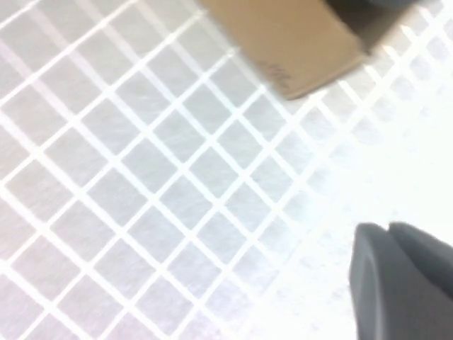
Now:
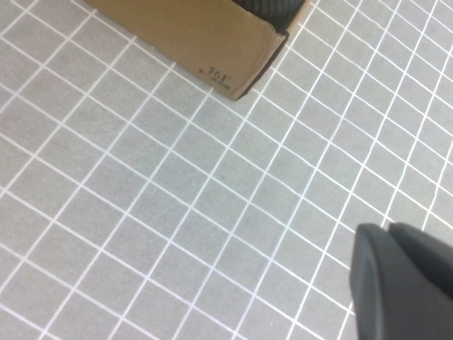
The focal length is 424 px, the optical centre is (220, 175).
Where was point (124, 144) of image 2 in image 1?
[165, 125]
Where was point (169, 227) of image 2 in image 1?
[192, 221]
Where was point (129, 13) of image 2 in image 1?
out of view
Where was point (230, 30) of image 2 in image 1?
[308, 35]
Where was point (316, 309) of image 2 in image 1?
[318, 330]
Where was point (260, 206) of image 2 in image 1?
[287, 215]
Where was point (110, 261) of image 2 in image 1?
[129, 245]
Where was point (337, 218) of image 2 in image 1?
hidden
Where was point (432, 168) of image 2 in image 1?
out of view
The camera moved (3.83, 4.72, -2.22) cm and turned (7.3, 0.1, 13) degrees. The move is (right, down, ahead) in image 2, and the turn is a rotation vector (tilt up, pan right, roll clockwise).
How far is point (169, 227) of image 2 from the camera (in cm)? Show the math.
Match in image 1: (192, 221)
Lens distortion: small
Corrected for the turn = (192, 221) rotated by (-7.3, -0.1, -13) degrees = (208, 282)
Parallax in y = 282 - 227 = 55 px
Pixels from centre = 282 - 175 = 107 px
Depth = (focal length * move down - pixels from centre * move ahead) / parallax = (424 * 4.72 - 107 * (-2.22)) / 55 = (2001.28 - (-237.54)) / 55 = 2238.82 / 55 = 40.7 cm
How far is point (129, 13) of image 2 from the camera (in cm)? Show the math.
Match in image 1: out of view, so can't triangulate
Depth ~ 42.3 cm
